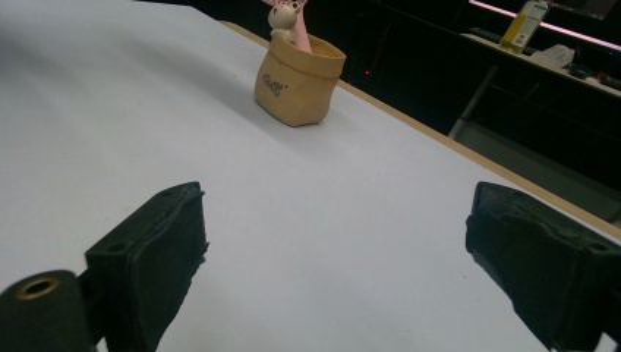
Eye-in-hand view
Under 600 mm from the camera, the cup at (298, 78)? -> yes
Depth estimate for the spot at (432, 109), please. Answer in millimetres. A rough figure will do. Tell me briefly. -> Close to 1643 mm.
Depth reading at the spot at (141, 126), in millimetres? A rough figure will do. Answer in a sentence. -> Its depth is about 256 mm.
What's the distance from my viewpoint to the spot at (580, 269), in millimetres? A rough figure will do. Answer in a sentence. -> The camera is 59 mm from the spot at (580, 269).
